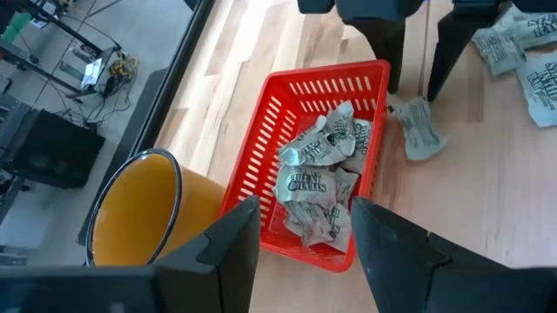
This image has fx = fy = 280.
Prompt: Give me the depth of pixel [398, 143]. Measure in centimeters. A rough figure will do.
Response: 23

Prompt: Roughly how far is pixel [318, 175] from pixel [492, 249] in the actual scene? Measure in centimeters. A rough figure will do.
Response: 12

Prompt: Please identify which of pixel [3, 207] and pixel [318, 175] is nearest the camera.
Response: pixel [318, 175]

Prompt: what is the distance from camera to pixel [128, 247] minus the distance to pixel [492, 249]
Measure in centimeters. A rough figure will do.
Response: 7

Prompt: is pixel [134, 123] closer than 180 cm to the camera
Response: nope

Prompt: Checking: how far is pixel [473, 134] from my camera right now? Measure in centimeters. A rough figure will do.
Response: 21

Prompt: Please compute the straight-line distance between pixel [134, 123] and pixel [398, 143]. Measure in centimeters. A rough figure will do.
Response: 236

